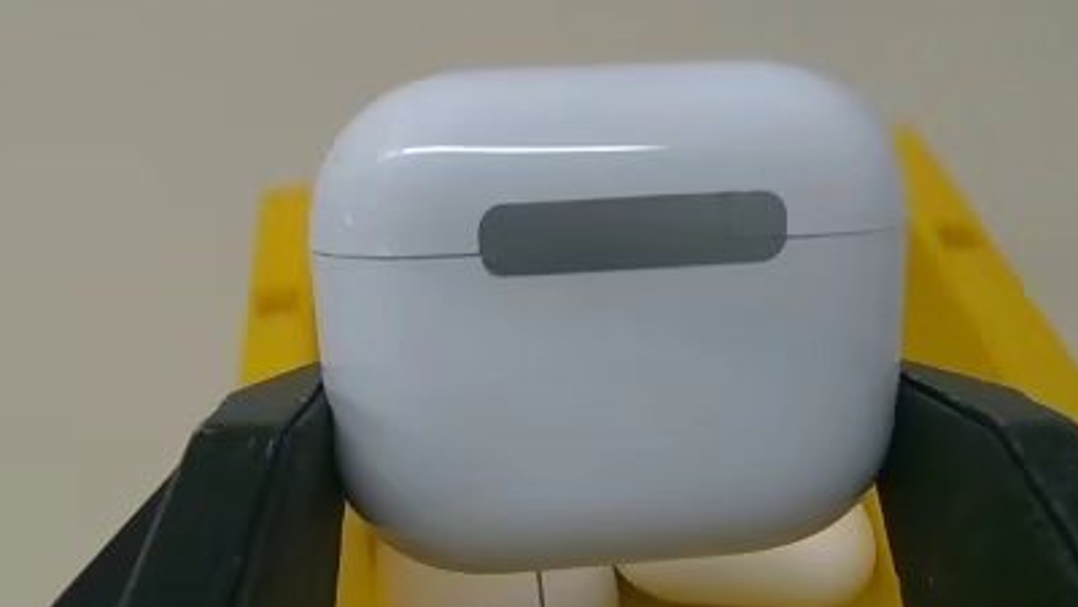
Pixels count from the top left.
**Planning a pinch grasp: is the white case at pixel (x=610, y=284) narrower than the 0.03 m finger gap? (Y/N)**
N

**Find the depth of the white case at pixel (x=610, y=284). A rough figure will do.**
Depth: 0.08 m.

